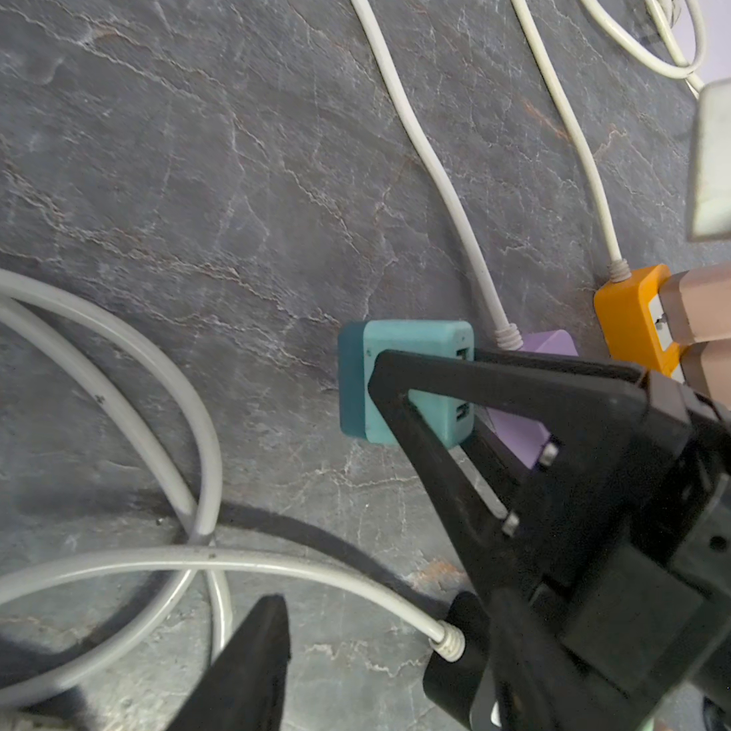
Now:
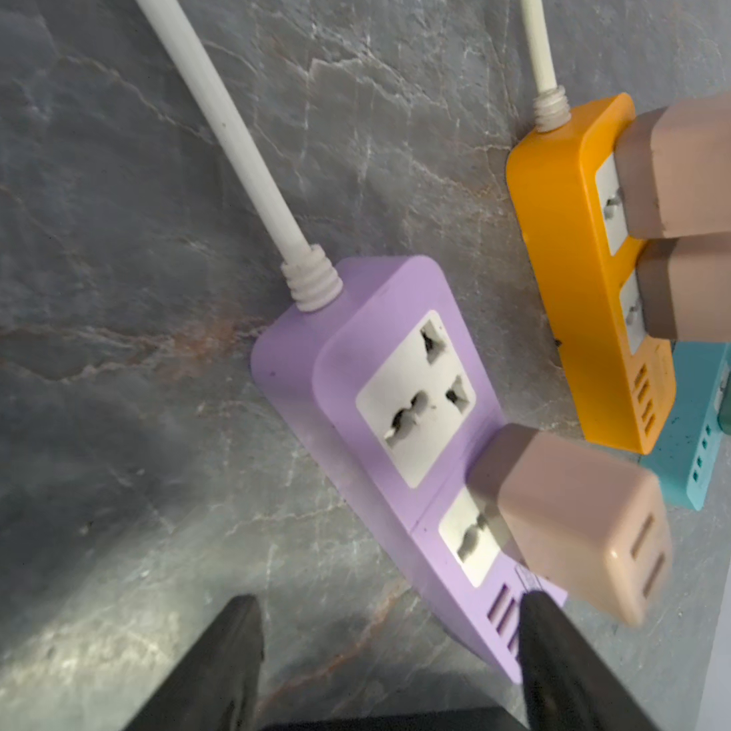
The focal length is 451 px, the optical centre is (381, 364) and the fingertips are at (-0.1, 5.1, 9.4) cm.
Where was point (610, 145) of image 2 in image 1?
[655, 289]
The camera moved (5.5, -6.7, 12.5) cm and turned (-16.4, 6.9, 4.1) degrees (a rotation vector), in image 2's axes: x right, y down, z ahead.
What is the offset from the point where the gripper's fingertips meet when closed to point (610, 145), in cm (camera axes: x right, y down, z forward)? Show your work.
Same point in image 1: (655, 289)
Lens distortion: small, but non-square pixels can throw off triangulation
Estimated depth ≈ 17.0 cm
Right of the camera ≈ 8.7 cm
Down from the camera ≈ -7.7 cm
From the fingertips = (right, down, depth) - fingertips = (8.7, -7.7, 17.0) - (-0.1, 5.1, 9.4) = (8.8, -12.8, 7.6) cm
Would closing now pinch that exact spot? no
